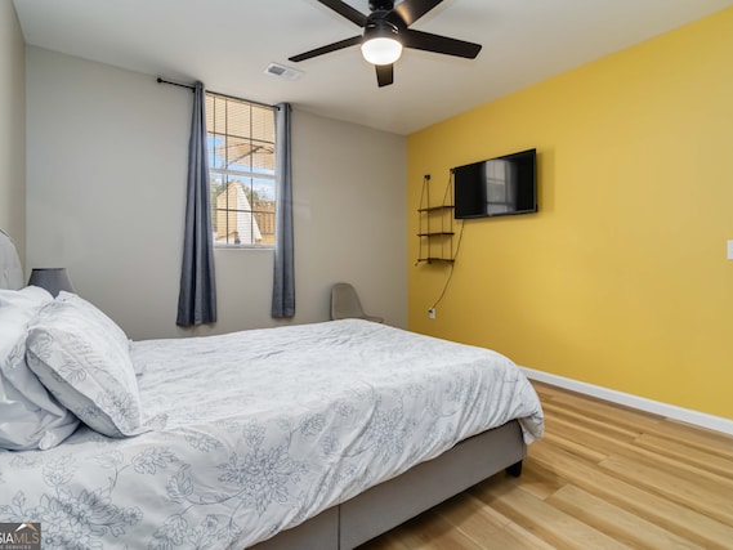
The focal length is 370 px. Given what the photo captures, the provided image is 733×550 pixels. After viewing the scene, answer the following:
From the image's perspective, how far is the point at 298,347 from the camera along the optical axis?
2267 mm

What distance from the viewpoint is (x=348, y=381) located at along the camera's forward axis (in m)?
1.56

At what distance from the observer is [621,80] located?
2973 millimetres

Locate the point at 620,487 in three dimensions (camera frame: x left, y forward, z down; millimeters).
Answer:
(-1301, 1900, 1090)

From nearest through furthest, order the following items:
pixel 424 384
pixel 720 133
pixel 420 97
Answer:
1. pixel 424 384
2. pixel 720 133
3. pixel 420 97

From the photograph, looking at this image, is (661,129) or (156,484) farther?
(661,129)

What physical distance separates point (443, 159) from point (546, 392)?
2.79m

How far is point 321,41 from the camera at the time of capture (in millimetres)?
2884

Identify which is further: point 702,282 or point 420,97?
point 420,97

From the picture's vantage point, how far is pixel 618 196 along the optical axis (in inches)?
118

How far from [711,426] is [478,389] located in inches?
80.7

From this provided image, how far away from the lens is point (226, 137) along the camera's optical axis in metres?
3.83

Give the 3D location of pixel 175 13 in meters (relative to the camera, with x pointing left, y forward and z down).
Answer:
(1.28, 2.53, -1.76)

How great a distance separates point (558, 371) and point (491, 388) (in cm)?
201

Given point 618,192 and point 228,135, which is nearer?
point 618,192

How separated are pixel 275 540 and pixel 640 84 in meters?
3.75

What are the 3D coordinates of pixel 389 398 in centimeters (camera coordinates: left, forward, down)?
(-9, 150, 50)

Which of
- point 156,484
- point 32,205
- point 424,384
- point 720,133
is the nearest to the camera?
point 156,484

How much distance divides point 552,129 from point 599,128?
41cm

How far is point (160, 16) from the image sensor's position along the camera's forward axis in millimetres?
2569

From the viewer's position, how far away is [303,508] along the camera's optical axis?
123cm

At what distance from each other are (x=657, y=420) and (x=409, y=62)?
3361mm

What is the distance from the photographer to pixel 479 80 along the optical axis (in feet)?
11.3
